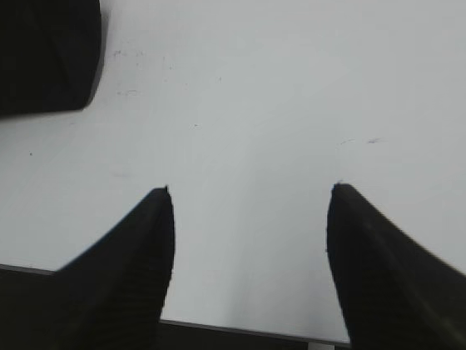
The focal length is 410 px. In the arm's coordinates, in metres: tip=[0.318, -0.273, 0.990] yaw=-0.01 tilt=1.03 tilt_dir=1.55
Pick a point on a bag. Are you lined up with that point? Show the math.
Bag: pixel (38, 25)
Spot straight below the gripper: (242, 343)
Gap right in the image ≈ -0.171 m
Gap up in the image ≈ 0.225 m
Image right, in the arm's axes = (cos(yaw), sin(yaw)) = (cos(-0.01), sin(-0.01)) = (1.000, -0.010)
Image up, in the arm's axes = (-sin(yaw), cos(yaw)) = (0.010, 1.000)
Move = gap right × image right + gap up × image up = -0.171 × (1.000, -0.010) + 0.225 × (0.010, 1.000) = (-0.169, 0.227) m
Goal = tip + move = (0.318, -0.273) + (-0.169, 0.227) = (0.149, -0.046) m
Distance to move = √((-0.169)² + 0.227²) = 0.283 m
Lined up (within 0.02 m)? 0.283 ≥ 0.02, so no
